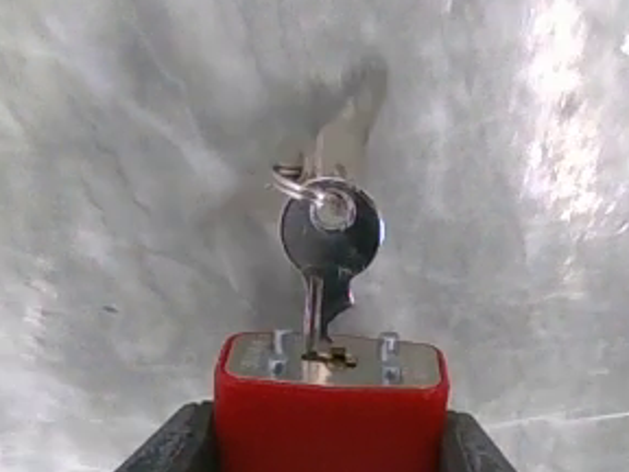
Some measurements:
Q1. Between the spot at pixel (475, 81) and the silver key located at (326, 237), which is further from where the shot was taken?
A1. The spot at pixel (475, 81).

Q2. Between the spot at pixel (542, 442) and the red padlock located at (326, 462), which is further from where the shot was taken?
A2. The spot at pixel (542, 442).

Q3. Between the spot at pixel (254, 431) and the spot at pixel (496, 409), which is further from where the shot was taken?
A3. The spot at pixel (496, 409).

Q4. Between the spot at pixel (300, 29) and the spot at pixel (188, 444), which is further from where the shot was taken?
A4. The spot at pixel (300, 29).

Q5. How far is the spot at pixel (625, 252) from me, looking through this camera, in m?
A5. About 0.174m.

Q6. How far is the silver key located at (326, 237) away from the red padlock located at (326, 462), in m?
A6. About 0.031m.

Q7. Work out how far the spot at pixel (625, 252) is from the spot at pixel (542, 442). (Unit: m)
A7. About 0.041m.

